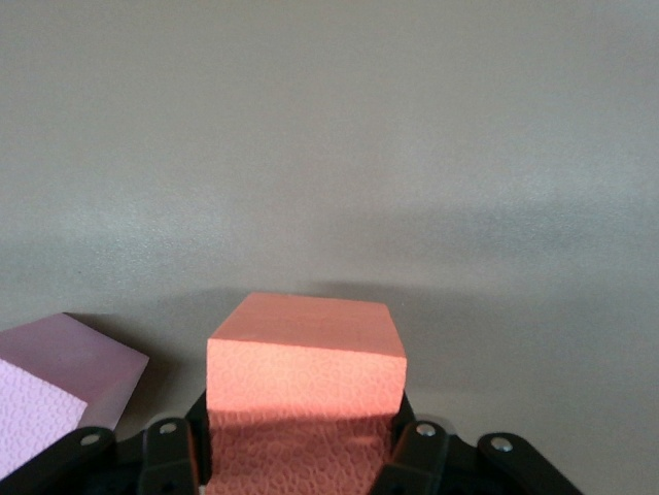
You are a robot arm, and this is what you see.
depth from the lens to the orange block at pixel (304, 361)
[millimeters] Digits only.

118

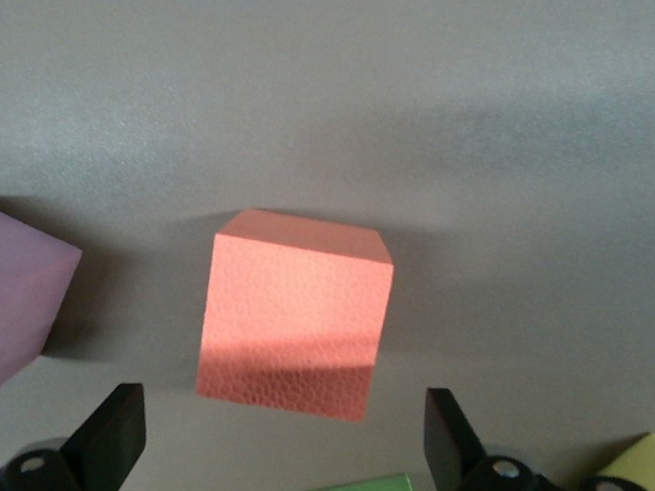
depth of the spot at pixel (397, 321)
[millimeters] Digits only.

226

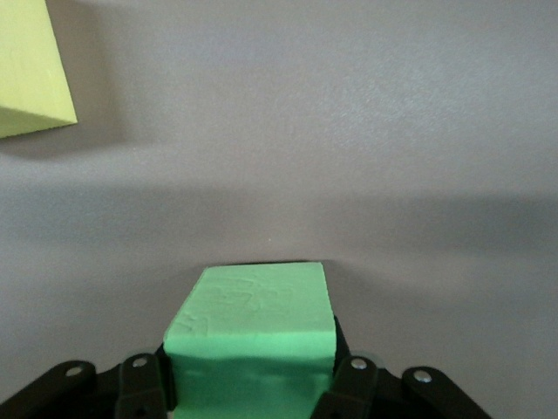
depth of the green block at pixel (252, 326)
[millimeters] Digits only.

117

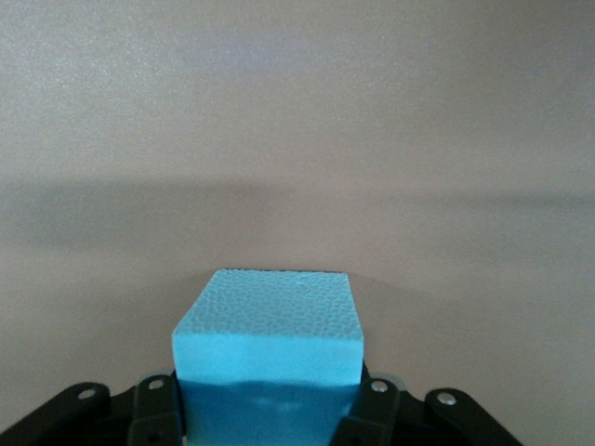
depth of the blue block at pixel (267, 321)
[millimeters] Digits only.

115

